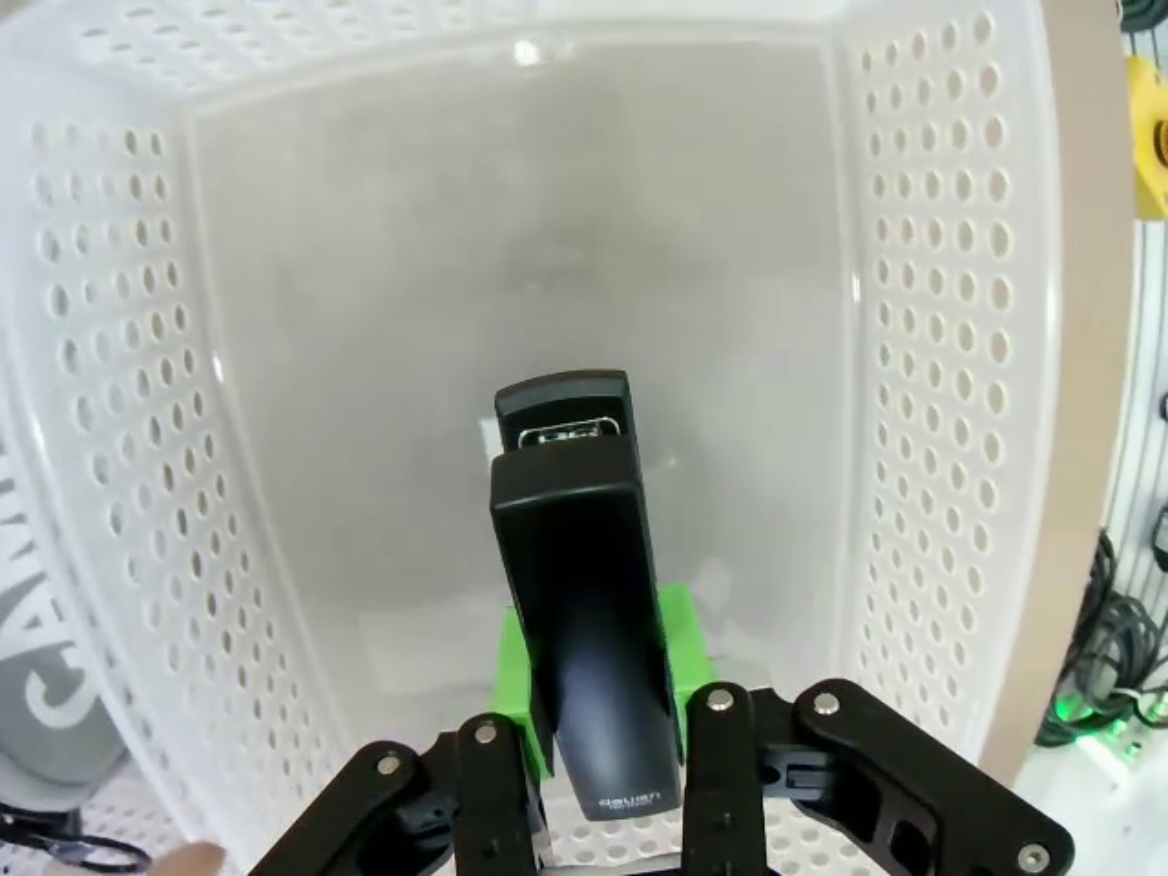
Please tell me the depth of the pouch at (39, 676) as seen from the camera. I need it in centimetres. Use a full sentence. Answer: The camera sees the pouch at (39, 676) at a depth of 15.0 centimetres.
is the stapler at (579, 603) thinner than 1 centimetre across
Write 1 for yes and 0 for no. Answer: 0
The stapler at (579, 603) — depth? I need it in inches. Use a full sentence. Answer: The stapler at (579, 603) sits 4.6 inches from the camera.
